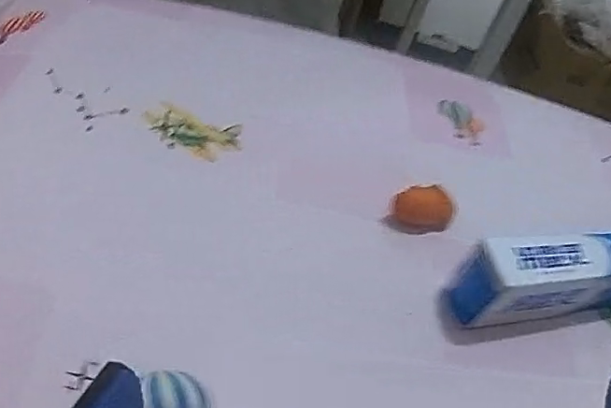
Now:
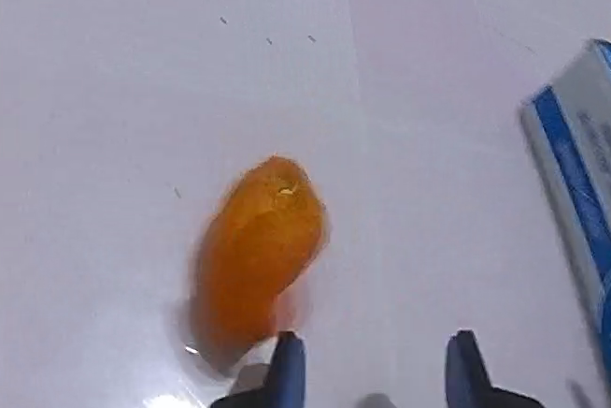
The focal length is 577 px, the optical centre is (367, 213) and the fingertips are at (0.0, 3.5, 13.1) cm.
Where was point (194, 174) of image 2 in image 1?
[362, 404]
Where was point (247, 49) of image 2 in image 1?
[382, 322]
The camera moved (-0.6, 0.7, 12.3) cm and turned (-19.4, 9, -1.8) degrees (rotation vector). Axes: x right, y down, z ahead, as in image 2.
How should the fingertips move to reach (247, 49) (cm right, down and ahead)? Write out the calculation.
Same point in image 1: (382, 322)
Lens distortion: too large to triangulate
Depth ≈ 17.8 cm
Right of the camera ≈ -3.9 cm
Down from the camera ≈ -5.3 cm
Offset = (right, down, depth) − fingertips = (-3.9, -5.3, 17.8) − (0.0, 3.5, 13.1) = (-3.9, -8.8, 4.7) cm
Would the fingertips close on that exact spot? no
